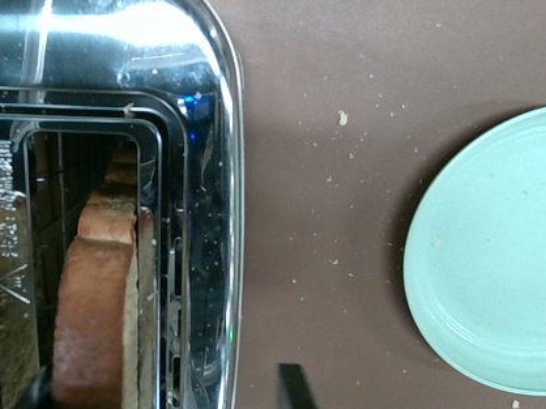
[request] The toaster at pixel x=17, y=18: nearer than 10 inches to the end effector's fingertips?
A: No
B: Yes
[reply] B: Yes
